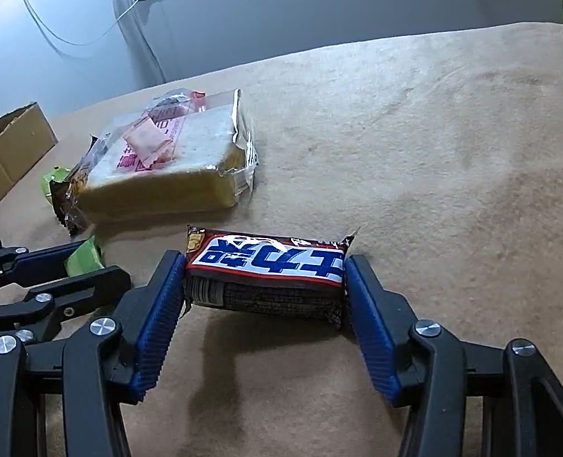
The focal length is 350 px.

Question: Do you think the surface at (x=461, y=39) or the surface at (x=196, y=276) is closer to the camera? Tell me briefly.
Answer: The surface at (x=196, y=276), by the look of it.

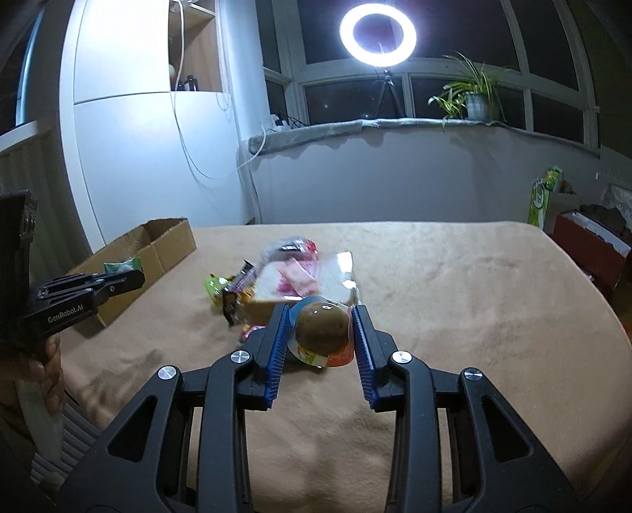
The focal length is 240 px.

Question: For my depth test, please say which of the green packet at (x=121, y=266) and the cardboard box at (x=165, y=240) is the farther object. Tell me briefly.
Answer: The cardboard box, by depth.

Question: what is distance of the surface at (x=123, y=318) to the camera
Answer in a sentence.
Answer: The depth is 0.256 m.

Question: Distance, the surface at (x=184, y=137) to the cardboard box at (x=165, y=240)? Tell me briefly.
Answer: Close to 0.396 m.

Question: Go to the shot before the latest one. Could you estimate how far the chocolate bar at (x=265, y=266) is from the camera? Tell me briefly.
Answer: Close to 0.116 m.

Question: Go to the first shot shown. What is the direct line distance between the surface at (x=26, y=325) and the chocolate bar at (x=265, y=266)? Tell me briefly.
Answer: About 0.100 m apart.

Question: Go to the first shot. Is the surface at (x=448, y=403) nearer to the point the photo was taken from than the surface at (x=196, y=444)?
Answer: Yes

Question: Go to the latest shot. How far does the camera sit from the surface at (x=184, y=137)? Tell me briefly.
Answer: 0.572 m from the camera.

